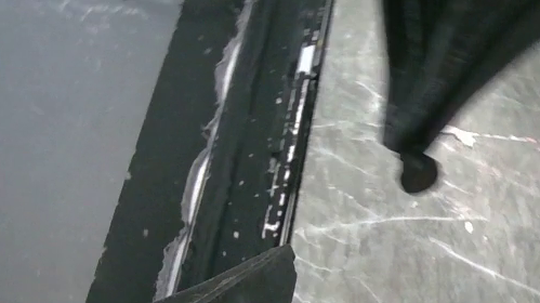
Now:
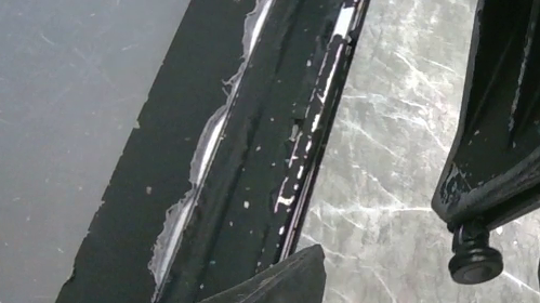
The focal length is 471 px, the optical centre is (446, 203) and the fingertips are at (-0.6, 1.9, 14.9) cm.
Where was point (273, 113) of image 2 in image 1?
[251, 149]
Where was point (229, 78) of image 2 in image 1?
[208, 123]
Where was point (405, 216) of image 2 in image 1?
[382, 227]
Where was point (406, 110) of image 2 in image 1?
[372, 132]
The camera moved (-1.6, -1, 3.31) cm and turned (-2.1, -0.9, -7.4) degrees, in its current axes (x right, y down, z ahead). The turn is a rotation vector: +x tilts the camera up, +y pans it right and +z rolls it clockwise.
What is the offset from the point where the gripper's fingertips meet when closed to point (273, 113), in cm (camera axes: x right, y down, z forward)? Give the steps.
In image 1: (251, 149)
Lens distortion: small
With the camera's turn undone = (251, 149) rotated by (2.1, 0.9, 7.4) degrees = (268, 108)
Disparity in x = 268 − 273 = -5 px, too small to triangulate
Depth by eye ≈ 33.8 cm
Right of the camera = (x − centre x) × depth / focal length = (273 − 446) × 33.8 / 471 = -12.4 cm
Down from the camera = (y − centre y) × depth / focal length = (113 − 203) × 33.8 / 471 = -6.5 cm
From the fingertips = (right, down, depth) − fingertips = (-12.4, -6.5, 33.8) − (-0.6, 1.9, 14.9) = (-11.8, -8.4, 18.9) cm
Would the fingertips close on that exact spot? no
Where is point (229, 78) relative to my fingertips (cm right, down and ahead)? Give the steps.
In image 1: (208, 123)
Lens distortion: small
With the camera's turn undone = (208, 123) rotated by (2.1, 0.9, 7.4) degrees = (229, 76)
Disparity in y = 76 − 78 = -2 px, too small to triangulate
Depth by eye ≈ 33.6 cm
Right of the camera = (x − centre x) × depth / focal length = (229 − 446) × 33.6 / 471 = -15.5 cm
Down from the camera = (y − centre y) × depth / focal length = (78 − 203) × 33.6 / 471 = -8.9 cm
From the fingertips = (right, down, depth) − fingertips = (-15.5, -8.9, 33.6) − (-0.6, 1.9, 14.9) = (-14.9, -10.8, 18.7) cm
Would the fingertips close on that exact spot? no
